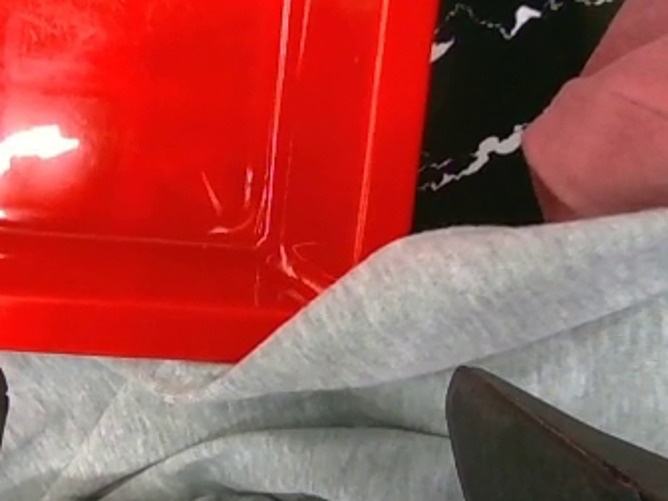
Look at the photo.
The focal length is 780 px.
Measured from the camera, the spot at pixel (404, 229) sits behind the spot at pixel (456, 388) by 0.037 m.
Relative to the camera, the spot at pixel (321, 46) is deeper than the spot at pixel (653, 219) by 0.062 m.
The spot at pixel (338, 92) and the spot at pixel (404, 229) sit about 0.043 m from each other.
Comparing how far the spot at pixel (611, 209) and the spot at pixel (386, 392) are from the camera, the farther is the spot at pixel (386, 392).
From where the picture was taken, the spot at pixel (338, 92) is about 0.203 m away.
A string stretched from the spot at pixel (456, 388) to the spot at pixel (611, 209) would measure 0.056 m.
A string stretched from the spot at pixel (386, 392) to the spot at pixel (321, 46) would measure 0.100 m.
